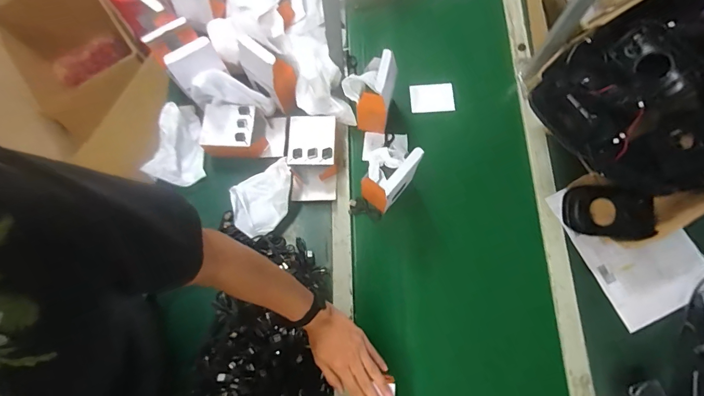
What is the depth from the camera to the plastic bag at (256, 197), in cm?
72.8
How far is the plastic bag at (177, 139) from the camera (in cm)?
77.1
